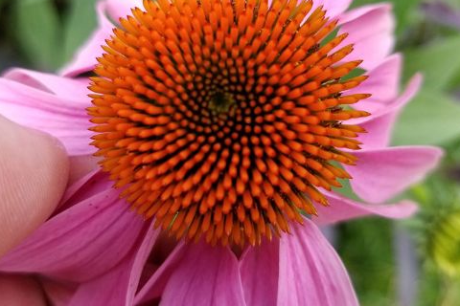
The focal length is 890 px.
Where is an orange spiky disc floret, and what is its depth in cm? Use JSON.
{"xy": [224, 109], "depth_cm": 12.1}
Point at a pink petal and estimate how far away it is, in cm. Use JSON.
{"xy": [80, 241], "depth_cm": 12.5}
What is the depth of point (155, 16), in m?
0.120
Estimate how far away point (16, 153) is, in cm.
12.2
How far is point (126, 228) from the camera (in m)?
0.126
